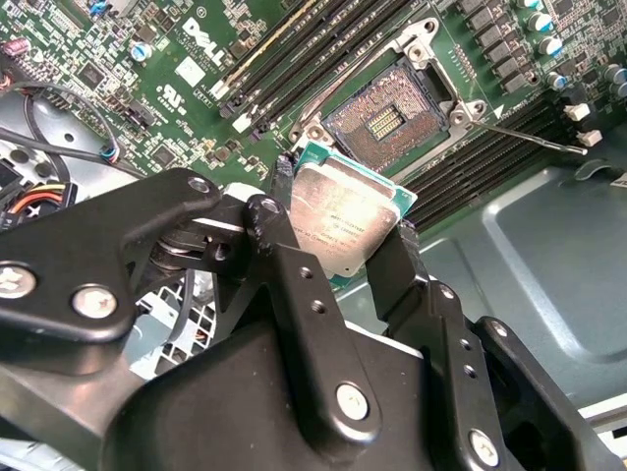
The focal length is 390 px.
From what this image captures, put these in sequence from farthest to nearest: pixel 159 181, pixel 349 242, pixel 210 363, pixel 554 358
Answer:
1. pixel 554 358
2. pixel 349 242
3. pixel 159 181
4. pixel 210 363

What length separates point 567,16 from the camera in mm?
200

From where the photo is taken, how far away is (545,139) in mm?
237

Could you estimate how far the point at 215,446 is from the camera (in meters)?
0.054

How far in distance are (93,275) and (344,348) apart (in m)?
0.046

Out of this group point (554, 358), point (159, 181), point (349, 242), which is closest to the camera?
point (159, 181)

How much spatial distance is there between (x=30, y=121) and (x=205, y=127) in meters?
0.104

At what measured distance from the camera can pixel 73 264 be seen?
0.066 metres

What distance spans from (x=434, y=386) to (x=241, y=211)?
2.79 inches

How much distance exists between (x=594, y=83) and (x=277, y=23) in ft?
0.595

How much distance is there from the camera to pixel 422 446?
7.1 cm

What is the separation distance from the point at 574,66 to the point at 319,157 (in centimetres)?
17.0

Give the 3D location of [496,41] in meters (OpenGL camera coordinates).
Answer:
(0.097, 0.103, -0.204)

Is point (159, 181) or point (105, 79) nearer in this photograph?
point (159, 181)

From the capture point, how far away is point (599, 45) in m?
0.208

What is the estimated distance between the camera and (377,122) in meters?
0.232

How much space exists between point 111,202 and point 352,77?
0.168 meters

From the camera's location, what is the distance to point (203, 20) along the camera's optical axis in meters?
0.204

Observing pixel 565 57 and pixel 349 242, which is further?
pixel 565 57

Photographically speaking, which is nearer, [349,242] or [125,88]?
[349,242]

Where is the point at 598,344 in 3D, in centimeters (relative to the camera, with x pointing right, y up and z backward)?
(12.6, -4.8, -17.1)

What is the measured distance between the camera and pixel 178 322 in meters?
0.231

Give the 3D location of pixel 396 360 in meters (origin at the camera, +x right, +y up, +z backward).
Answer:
(0.019, -0.028, -0.088)
